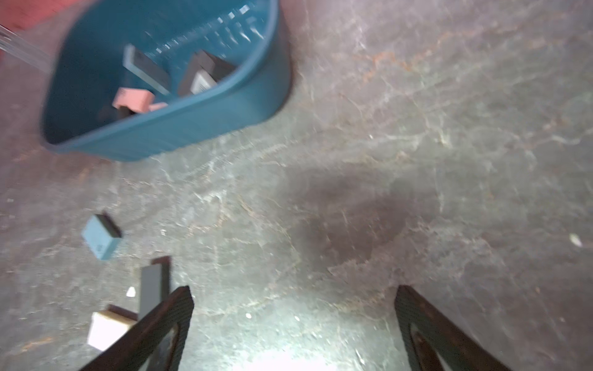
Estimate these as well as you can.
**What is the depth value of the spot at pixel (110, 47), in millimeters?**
around 248 millimeters

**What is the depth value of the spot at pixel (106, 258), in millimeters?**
around 214 millimeters

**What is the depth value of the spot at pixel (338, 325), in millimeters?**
around 138 millimeters

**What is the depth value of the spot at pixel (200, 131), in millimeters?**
around 182 millimeters

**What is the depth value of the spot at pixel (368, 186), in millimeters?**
around 153 millimeters

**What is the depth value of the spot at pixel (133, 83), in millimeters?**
around 268 millimeters

